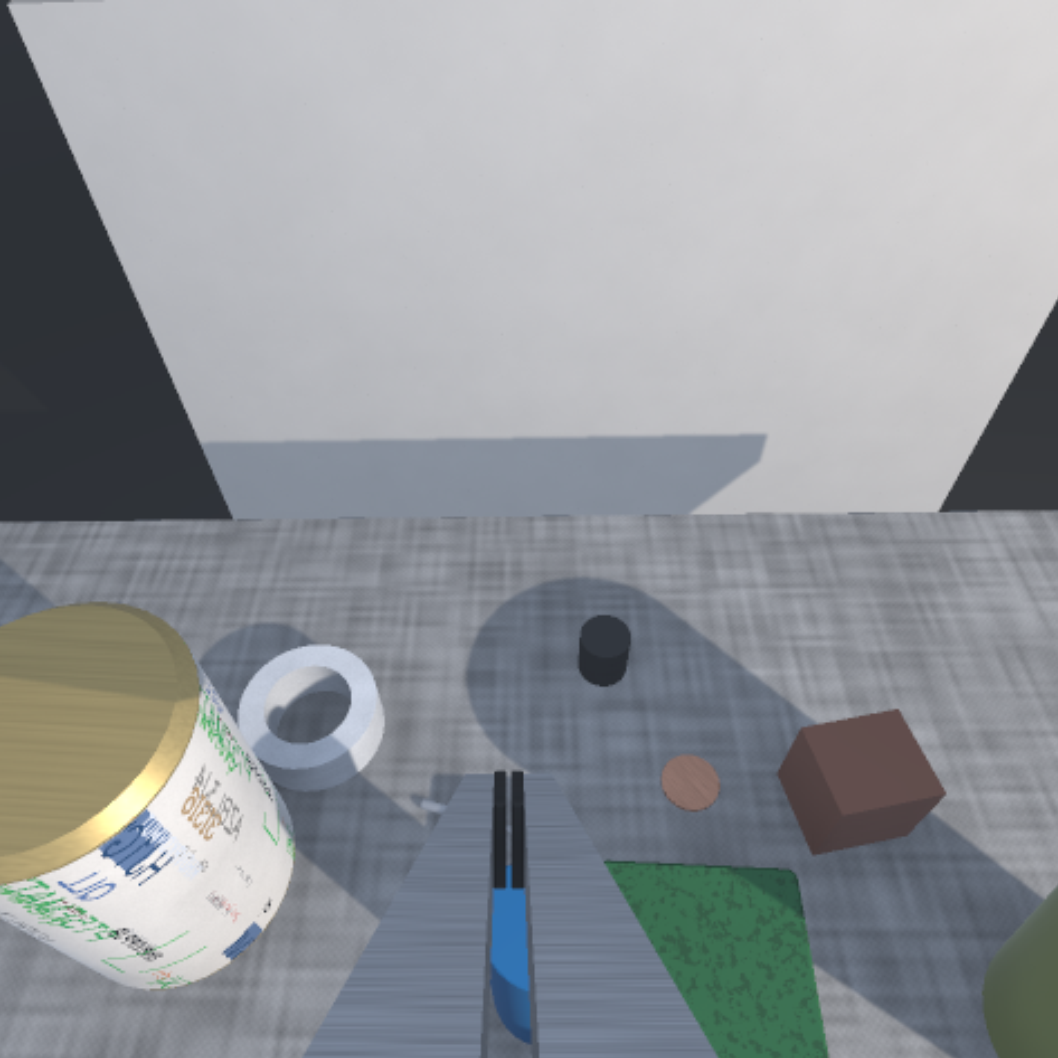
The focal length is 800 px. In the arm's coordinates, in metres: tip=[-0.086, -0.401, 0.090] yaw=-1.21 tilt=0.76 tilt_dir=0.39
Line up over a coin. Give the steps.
Coin: pixel (690, 783)
Spot straight below the gripper: (518, 930)
Gap right in the picture ≈ 0.060 m
Gap up in the picture ≈ 0.066 m
Picture right, in the arm's axes = (cos(yaw), sin(yaw)) = (cos(-1.21), sin(-1.21)) = (0.353, -0.936)
Picture up, in the arm's axes = (-sin(yaw), cos(yaw)) = (0.936, 0.353)
Move = gap right × picture right + gap up × picture up = 0.060 × (0.353, -0.936) + 0.066 × (0.936, 0.353) = (0.083, -0.033) m
Goal = tip + move = (-0.086, -0.401) + (0.083, -0.033) = (-0.003, -0.434) m
Distance to move = √(0.083² + (-0.033)²) = 0.089 m
Lined up before the move (within 0.02 m)? 0.089 ≥ 0.02, so no
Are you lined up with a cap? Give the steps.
Cap: pixel (605, 649)
Spot straight below the gripper: (518, 930)
Gap right in the picture ≈ 0.032 m
Gap up in the picture ≈ 0.111 m
Picture right, in the arm's axes = (cos(yaw), sin(yaw)) = (cos(-1.21), sin(-1.21)) = (0.353, -0.936)
Picture up, in the arm's axes = (-sin(yaw), cos(yaw)) = (0.936, 0.353)
Move = gap right × picture right + gap up × picture up = 0.032 × (0.353, -0.936) + 0.111 × (0.936, 0.353) = (0.115, 0.009) m
Goal = tip + move = (-0.086, -0.401) + (0.115, 0.009) = (0.029, -0.392) m
Distance to move = √(0.115² + 0.009²) = 0.115 m
Lined up (within 0.02 m)? 0.115 ≥ 0.02, so no
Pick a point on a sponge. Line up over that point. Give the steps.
Sponge: pixel (734, 958)
Spot straight below the gripper: (518, 930)
Gap right in the picture ≈ 0.057 m
Gap up in the picture ≈ 0.001 m
Picture right, in the arm's axes = (cos(yaw), sin(yaw)) = (cos(-1.21), sin(-1.21)) = (0.353, -0.936)
Picture up, in the arm's axes = (-sin(yaw), cos(yaw)) = (0.936, 0.353)
Move = gap right × picture right + gap up × picture up = 0.057 × (0.353, -0.936) + 0.001 × (0.936, 0.353) = (0.021, -0.053) m
Goal = tip + move = (-0.086, -0.401) + (0.021, -0.053) = (-0.065, -0.454) m
Distance to move = √(0.021² + (-0.053)²) = 0.057 m
Lined up before the move (within 0.02 m)? 0.057 ≥ 0.02, so no
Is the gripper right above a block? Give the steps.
Block: pixel (857, 781)
Spot straight below the gripper: (518, 930)
Gap right in the picture ≈ 0.105 m
Gap up in the picture ≈ 0.052 m
Picture right, in the arm's axes = (cos(yaw), sin(yaw)) = (cos(-1.21), sin(-1.21)) = (0.353, -0.936)
Picture up, in the arm's axes = (-sin(yaw), cos(yaw)) = (0.936, 0.353)
Move = gap right × picture right + gap up × picture up = 0.105 × (0.353, -0.936) + 0.052 × (0.936, 0.353) = (0.086, -0.080) m
Goal = tip + move = (-0.086, -0.401) + (0.086, -0.080) = (0.000, -0.481) m
Distance to move = √(0.086² + (-0.080)²) = 0.117 m
Lined up (within 0.02 m)? 0.117 ≥ 0.02, so no
